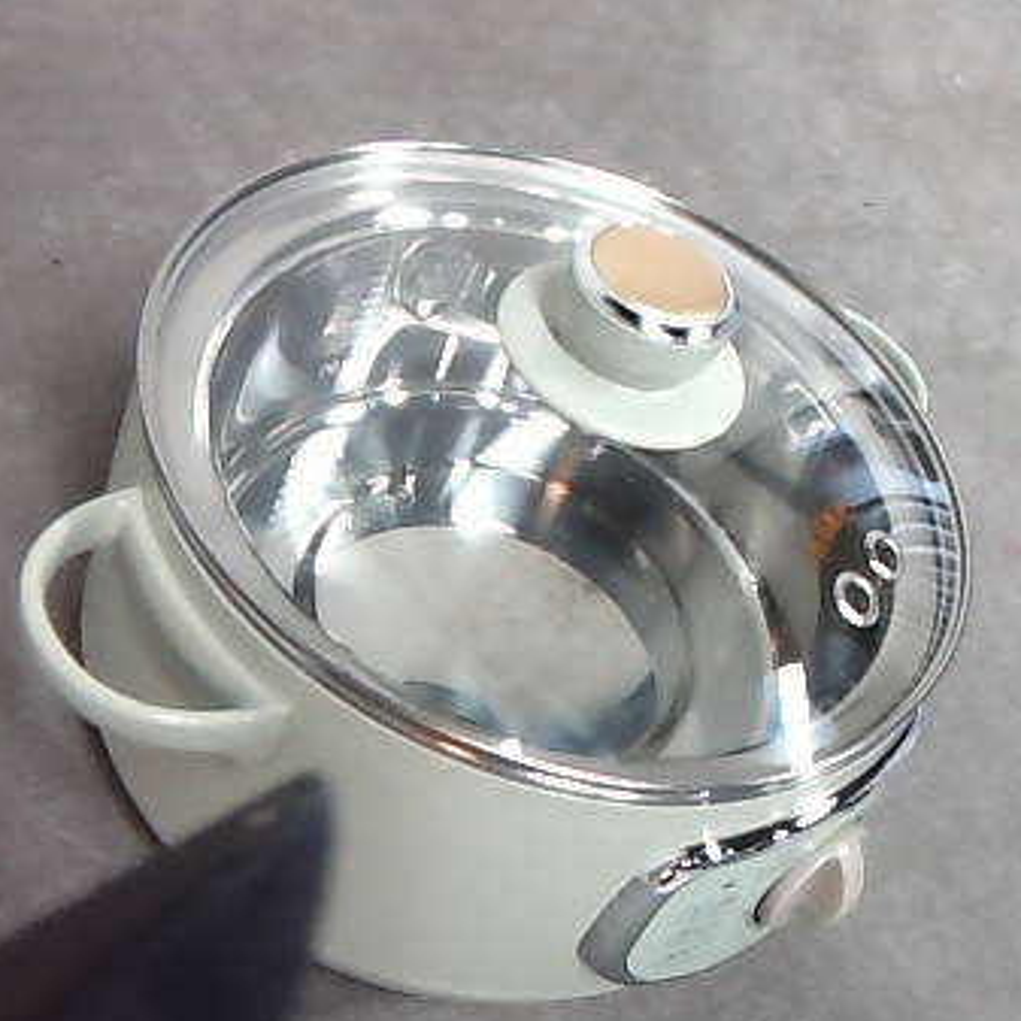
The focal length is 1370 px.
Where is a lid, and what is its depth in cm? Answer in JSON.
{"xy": [516, 446], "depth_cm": 48.7}
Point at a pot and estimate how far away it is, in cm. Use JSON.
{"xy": [522, 516], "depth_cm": 50.3}
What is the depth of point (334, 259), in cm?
41.2
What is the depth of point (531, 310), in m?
0.355
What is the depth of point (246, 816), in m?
0.117
